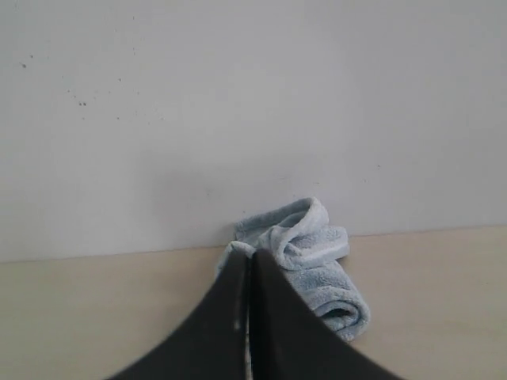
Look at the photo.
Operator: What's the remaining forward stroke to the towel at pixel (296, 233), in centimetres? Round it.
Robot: 38
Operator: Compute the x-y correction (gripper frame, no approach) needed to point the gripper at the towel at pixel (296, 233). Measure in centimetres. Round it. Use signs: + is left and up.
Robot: [-7, -20]
